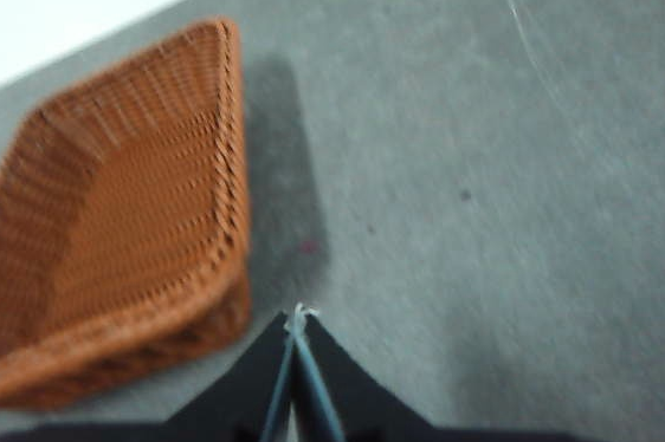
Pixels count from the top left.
* **gripper approach distance the basket near <90, 235>:** 9.4 inches
* **lateral correction for the basket near <90, 235>:** Left
